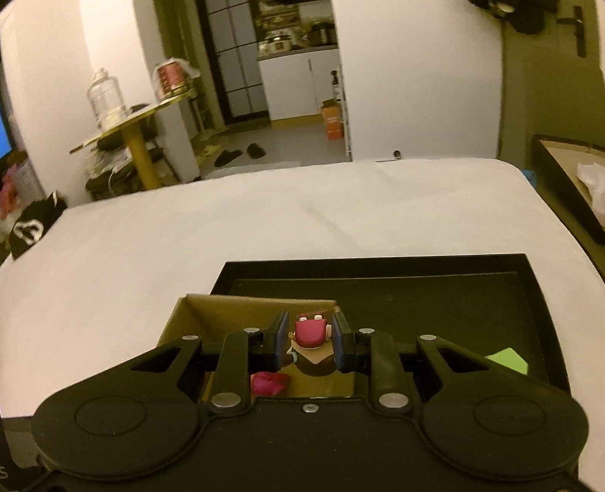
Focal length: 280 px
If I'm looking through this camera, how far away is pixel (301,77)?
The depth at pixel (301,77) is 2.28 m.
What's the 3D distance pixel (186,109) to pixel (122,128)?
Pixel (186,109) and pixel (122,128) are 2.10 m apart.
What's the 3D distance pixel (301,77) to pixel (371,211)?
Pixel (301,77) and pixel (371,211) are 2.32 m apart.
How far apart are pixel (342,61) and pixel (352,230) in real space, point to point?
The Euclidean distance from pixel (342,61) to pixel (352,230) measures 1.19 m.
